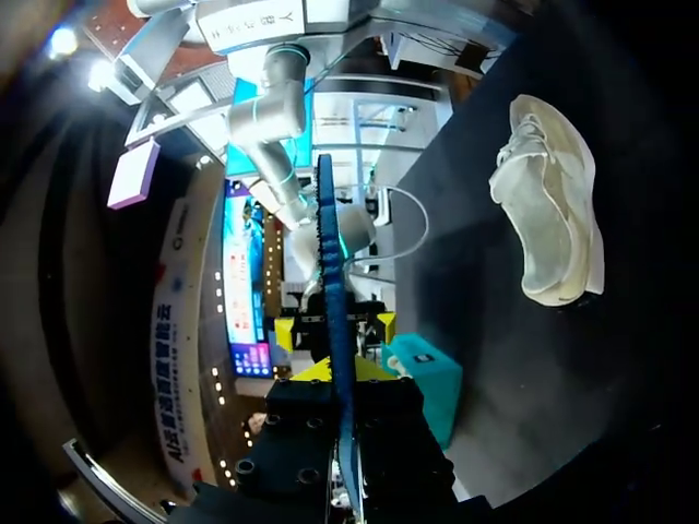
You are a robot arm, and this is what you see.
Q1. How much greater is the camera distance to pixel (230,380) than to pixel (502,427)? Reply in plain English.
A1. Behind pixel (502,427), at a greater camera distance, sits pixel (230,380), by 5.68 m.

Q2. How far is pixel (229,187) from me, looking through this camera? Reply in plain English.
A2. Relative to the camera, pixel (229,187) sits at a depth of 6.06 m.

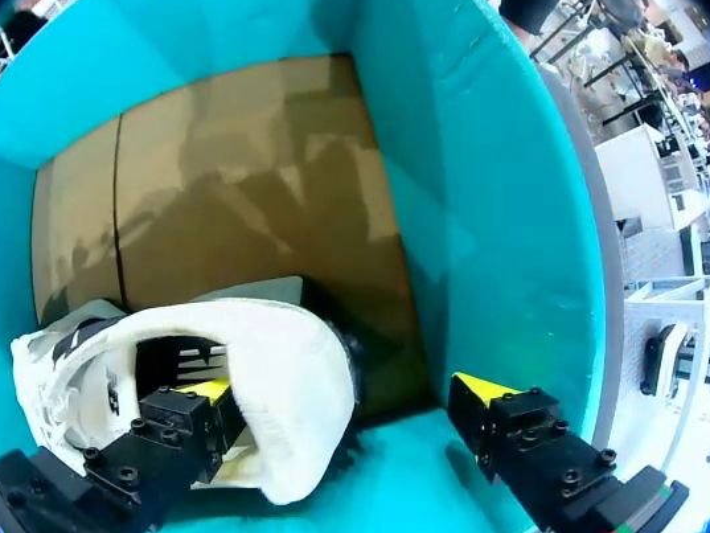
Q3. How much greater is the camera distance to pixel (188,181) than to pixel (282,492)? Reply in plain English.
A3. Behind pixel (282,492), at a greater camera distance, sits pixel (188,181), by 0.10 m.

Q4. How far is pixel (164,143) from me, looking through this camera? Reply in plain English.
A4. Relative to the camera, pixel (164,143) sits at a depth of 0.16 m.

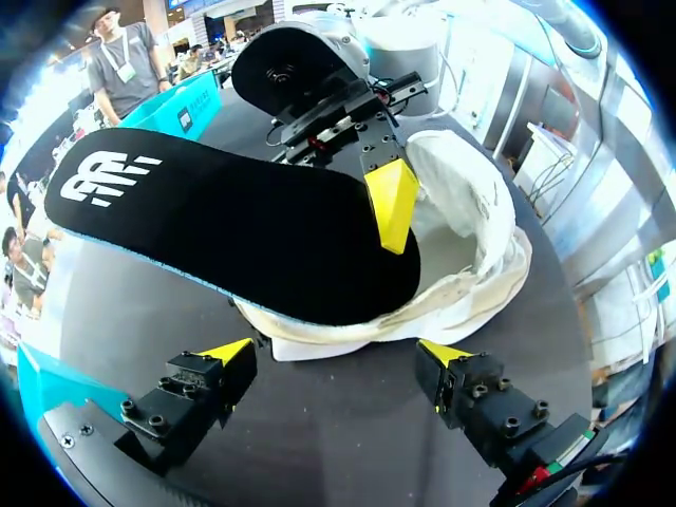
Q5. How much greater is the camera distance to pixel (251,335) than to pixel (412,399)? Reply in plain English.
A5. Behind pixel (412,399), at a greater camera distance, sits pixel (251,335), by 0.03 m.

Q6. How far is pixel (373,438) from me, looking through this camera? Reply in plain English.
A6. Relative to the camera, pixel (373,438) sits at a depth of 0.14 m.

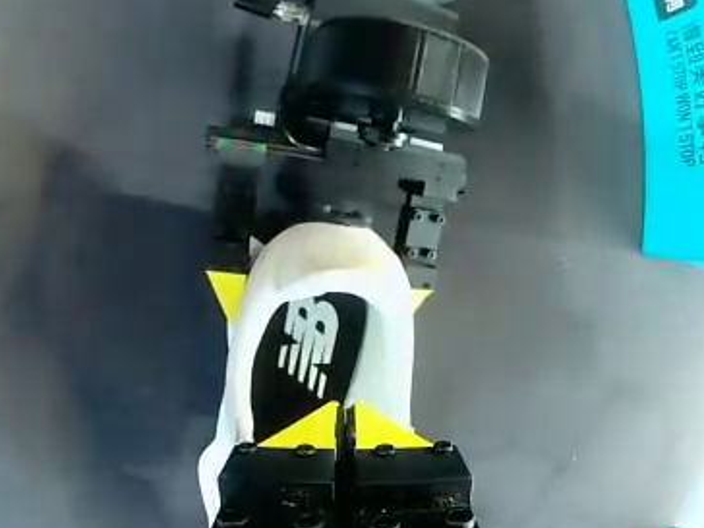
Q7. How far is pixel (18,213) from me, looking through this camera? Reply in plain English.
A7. Relative to the camera, pixel (18,213) sits at a depth of 0.21 m.

